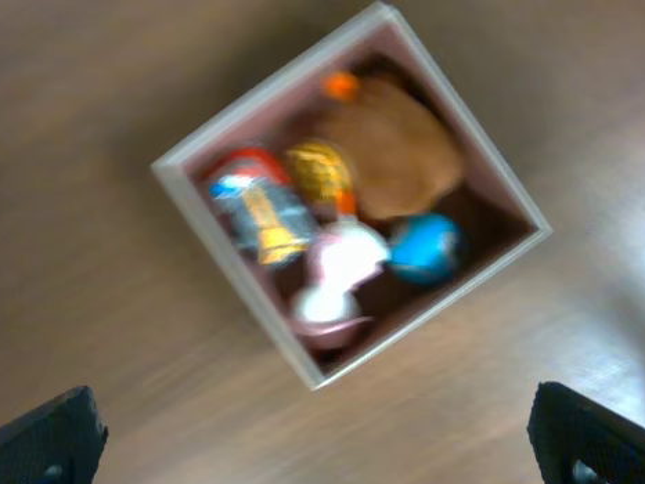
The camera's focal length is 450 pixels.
left or right of the gripper, the blue ball toy?
A. left
B. right
Answer:
B. right
You're looking through the wrist camera. How would you move to aim straight at the brown plush?
A. 5.0 centimetres left, 0.3 centimetres up
B. 5.0 centimetres right, 0.3 centimetres up
Answer:
B. 5.0 centimetres right, 0.3 centimetres up
How much reach is still needed along the approach axis to get level with the blue ball toy?
A. 12.5 centimetres
B. 23.7 centimetres
Answer:
B. 23.7 centimetres
Range to the brown plush?
A. 17.4 centimetres
B. 30.7 centimetres
Answer:
B. 30.7 centimetres
